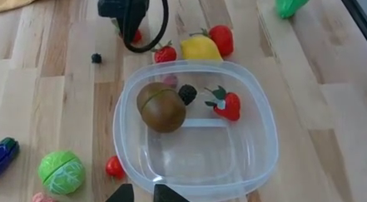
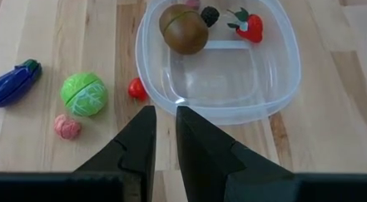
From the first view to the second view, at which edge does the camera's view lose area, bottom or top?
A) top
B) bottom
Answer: A
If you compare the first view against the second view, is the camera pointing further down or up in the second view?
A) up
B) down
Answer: B
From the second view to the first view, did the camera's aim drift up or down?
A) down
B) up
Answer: B
